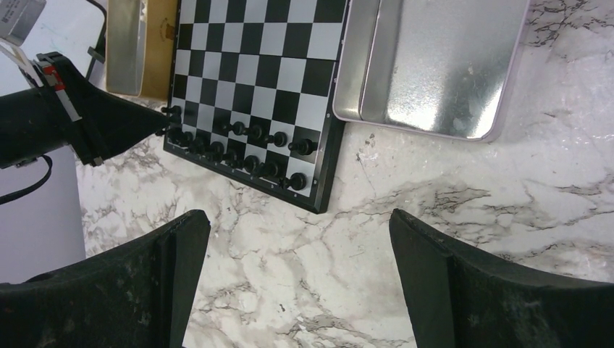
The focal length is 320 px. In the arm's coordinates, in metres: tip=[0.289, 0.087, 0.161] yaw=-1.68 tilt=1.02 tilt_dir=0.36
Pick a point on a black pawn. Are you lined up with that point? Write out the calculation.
Black pawn: pixel (303, 146)
Going straight down, the gripper lands at: (406, 195)
Offset right in the image: about -0.089 m
Offset up in the image: about 0.046 m
Image right, in the arm's axes = (cos(yaw), sin(yaw)) = (cos(-1.68), sin(-1.68)) = (-0.109, -0.994)
Image up, in the arm's axes = (-sin(yaw), cos(yaw)) = (0.994, -0.109)
Move = offset right * image right + offset up * image up = -0.089 * (-0.109, -0.994) + 0.046 * (0.994, -0.109) = (0.055, 0.083) m
Goal = tip + move = (0.289, 0.087) + (0.055, 0.083) = (0.344, 0.170) m
Length of the move = sqrt(0.055^2 + 0.083^2) = 0.100 m
Lined up (within 0.02 m)? 0.100 >= 0.02, so no
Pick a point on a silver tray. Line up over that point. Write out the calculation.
Silver tray: pixel (427, 69)
Going straight down, the gripper lands at: (406, 195)
Offset right in the image: about 0.021 m
Offset up in the image: about 0.102 m
Image right, in the arm's axes = (cos(yaw), sin(yaw)) = (cos(-1.68), sin(-1.68)) = (-0.109, -0.994)
Image up, in the arm's axes = (-sin(yaw), cos(yaw)) = (0.994, -0.109)
Move = offset right * image right + offset up * image up = 0.021 * (-0.109, -0.994) + 0.102 * (0.994, -0.109) = (0.099, -0.032) m
Goal = tip + move = (0.289, 0.087) + (0.099, -0.032) = (0.388, 0.055) m
Length of the move = sqrt(0.099^2 + (-0.032)^2) = 0.104 m
Lined up before the move (within 0.02 m)? 0.104 >= 0.02, so no
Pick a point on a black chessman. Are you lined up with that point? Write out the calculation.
Black chessman: pixel (297, 181)
Going straight down, the gripper lands at: (406, 195)
Offset right in the image: about -0.099 m
Offset up in the image: about 0.012 m
Image right, in the arm's axes = (cos(yaw), sin(yaw)) = (cos(-1.68), sin(-1.68)) = (-0.109, -0.994)
Image up, in the arm's axes = (-sin(yaw), cos(yaw)) = (0.994, -0.109)
Move = offset right * image right + offset up * image up = -0.099 * (-0.109, -0.994) + 0.012 * (0.994, -0.109) = (0.023, 0.097) m
Goal = tip + move = (0.289, 0.087) + (0.023, 0.097) = (0.312, 0.184) m
Length of the move = sqrt(0.023^2 + 0.097^2) = 0.100 m
Lined up (within 0.02 m)? 0.100 >= 0.02, so no
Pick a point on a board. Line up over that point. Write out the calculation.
Board: pixel (258, 46)
Going straight down, the gripper lands at: (406, 195)
Offset right in the image: about -0.147 m
Offset up in the image: about 0.155 m
Image right, in the arm's axes = (cos(yaw), sin(yaw)) = (cos(-1.68), sin(-1.68)) = (-0.109, -0.994)
Image up, in the arm's axes = (-sin(yaw), cos(yaw)) = (0.994, -0.109)
Move = offset right * image right + offset up * image up = -0.147 * (-0.109, -0.994) + 0.155 * (0.994, -0.109) = (0.170, 0.129) m
Goal = tip + move = (0.289, 0.087) + (0.170, 0.129) = (0.459, 0.216) m
Length of the move = sqrt(0.170^2 + 0.129^2) = 0.213 m
Lined up before the move (within 0.02 m)? 0.213 >= 0.02, so no
